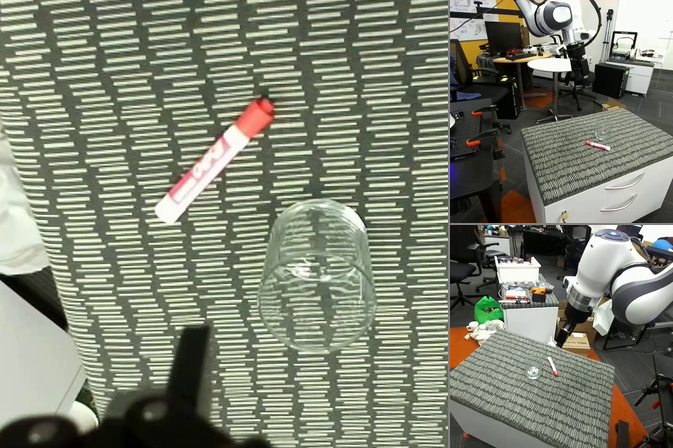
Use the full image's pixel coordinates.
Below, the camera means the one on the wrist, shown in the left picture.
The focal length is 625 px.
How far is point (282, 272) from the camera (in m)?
0.509
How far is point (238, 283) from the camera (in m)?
0.520
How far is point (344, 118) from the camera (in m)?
0.446
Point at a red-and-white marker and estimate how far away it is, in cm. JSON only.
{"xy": [215, 161], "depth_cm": 45.1}
